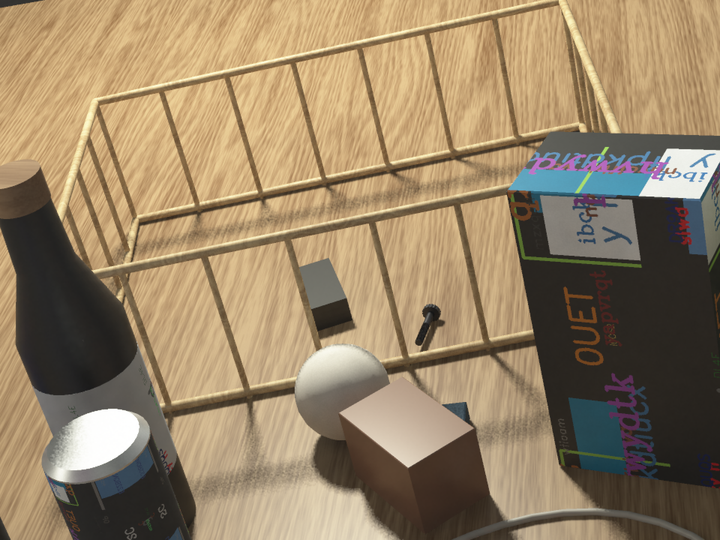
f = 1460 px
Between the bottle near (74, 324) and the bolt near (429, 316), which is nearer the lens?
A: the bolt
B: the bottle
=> B
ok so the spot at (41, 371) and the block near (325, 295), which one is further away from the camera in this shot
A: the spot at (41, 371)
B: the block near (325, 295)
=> B
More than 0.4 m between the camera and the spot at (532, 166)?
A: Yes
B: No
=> A
